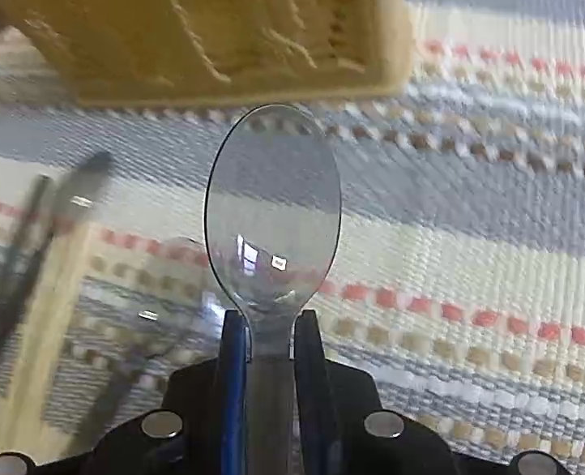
> How far off is the spot at pixel x=163, y=224 from the spot at pixel x=268, y=236 (cm)?
9.1 centimetres
> How far off is the spot at pixel x=218, y=404 from the spot at pixel x=324, y=374 (cm)?
2.2 centimetres
> How far off is the spot at pixel x=444, y=103 from the spot at pixel x=474, y=39 (cm)?
4.4 centimetres
> Which of the spot at pixel x=163, y=224 and the spot at pixel x=324, y=374 is at the front, depth-wise?
the spot at pixel x=324, y=374
> which of the spot at pixel x=444, y=103 and the spot at pixel x=268, y=236 does the camera see from farther away
the spot at pixel x=444, y=103
